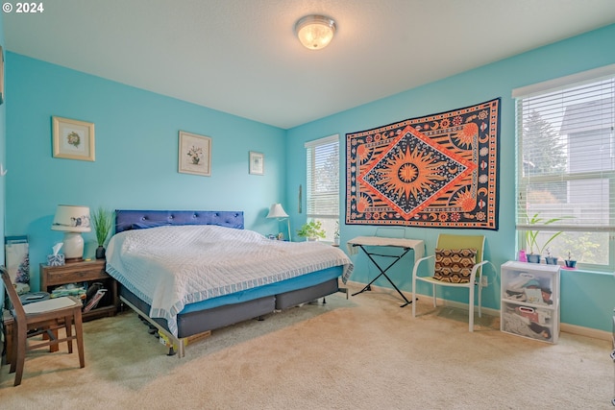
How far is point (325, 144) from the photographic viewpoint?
4695 mm

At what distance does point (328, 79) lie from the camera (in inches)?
131

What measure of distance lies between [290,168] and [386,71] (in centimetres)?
252

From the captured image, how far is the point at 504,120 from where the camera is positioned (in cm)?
290

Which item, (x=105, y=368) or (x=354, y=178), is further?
(x=354, y=178)

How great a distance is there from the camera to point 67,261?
2865 mm

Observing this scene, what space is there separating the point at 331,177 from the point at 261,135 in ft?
4.68

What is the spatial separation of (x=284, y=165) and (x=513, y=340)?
13.3ft

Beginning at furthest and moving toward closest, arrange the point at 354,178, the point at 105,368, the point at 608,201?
1. the point at 354,178
2. the point at 608,201
3. the point at 105,368

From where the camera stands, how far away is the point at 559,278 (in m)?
2.57

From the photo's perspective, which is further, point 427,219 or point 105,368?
point 427,219

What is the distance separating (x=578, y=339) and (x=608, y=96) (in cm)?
208

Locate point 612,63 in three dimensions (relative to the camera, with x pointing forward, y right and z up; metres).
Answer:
(2.37, 2.54, 1.17)

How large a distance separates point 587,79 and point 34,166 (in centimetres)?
524

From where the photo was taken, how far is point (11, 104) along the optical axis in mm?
2768

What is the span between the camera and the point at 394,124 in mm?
3775

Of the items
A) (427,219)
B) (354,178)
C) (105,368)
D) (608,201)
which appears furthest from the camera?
(354,178)

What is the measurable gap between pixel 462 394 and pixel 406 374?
0.33 meters

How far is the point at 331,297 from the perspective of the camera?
12.0ft

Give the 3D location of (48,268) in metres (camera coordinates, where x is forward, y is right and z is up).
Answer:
(2.65, -2.41, -0.59)

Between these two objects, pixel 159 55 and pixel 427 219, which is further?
pixel 427 219

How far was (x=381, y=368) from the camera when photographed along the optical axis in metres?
1.99

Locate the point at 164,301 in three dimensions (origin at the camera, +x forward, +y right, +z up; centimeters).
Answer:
(199, -100, -67)
